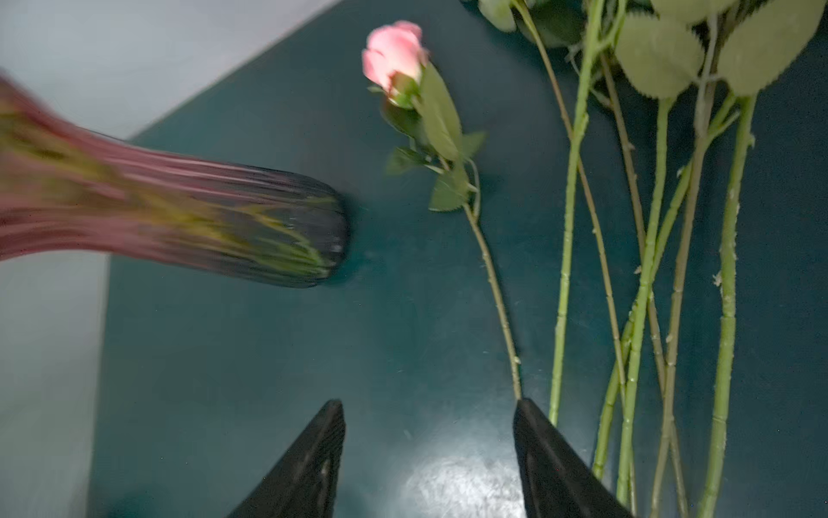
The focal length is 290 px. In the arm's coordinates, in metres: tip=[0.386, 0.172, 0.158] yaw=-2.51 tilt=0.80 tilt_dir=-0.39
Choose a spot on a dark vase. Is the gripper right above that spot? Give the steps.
Dark vase: pixel (90, 193)
Going straight down, the gripper lands at: (511, 357)
Error right in the image ≈ -0.162 m
Error up in the image ≈ 0.086 m
Image right, in the arm's axes = (cos(yaw), sin(yaw)) = (cos(-2.51), sin(-2.51)) = (-0.807, -0.590)
Image up, in the arm's axes = (-sin(yaw), cos(yaw)) = (0.590, -0.807)
Move = error right × image right + error up × image up = -0.162 × (-0.807, -0.590) + 0.086 × (0.590, -0.807) = (0.181, 0.026) m
Goal = tip + move = (0.386, 0.172) + (0.181, 0.026) = (0.567, 0.198) m
Distance to move = √(0.181² + 0.026²) = 0.183 m
Lined up (within 0.02 m)? 0.183 ≥ 0.02, so no
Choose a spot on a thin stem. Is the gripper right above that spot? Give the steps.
Thin stem: pixel (748, 105)
Going straight down, the gripper lands at: (511, 357)
Error right in the image ≈ 0.136 m
Error up in the image ≈ 0.131 m
Image right, in the arm's axes = (cos(yaw), sin(yaw)) = (cos(-2.51), sin(-2.51)) = (-0.807, -0.590)
Image up, in the arm's axes = (-sin(yaw), cos(yaw)) = (0.590, -0.807)
Move = error right × image right + error up × image up = 0.136 × (-0.807, -0.590) + 0.131 × (0.590, -0.807) = (-0.032, -0.186) m
Goal = tip + move = (0.386, 0.172) + (-0.032, -0.186) = (0.354, -0.014) m
Distance to move = √((-0.032)² + (-0.186)²) = 0.189 m
Lined up (within 0.02 m)? 0.189 ≥ 0.02, so no
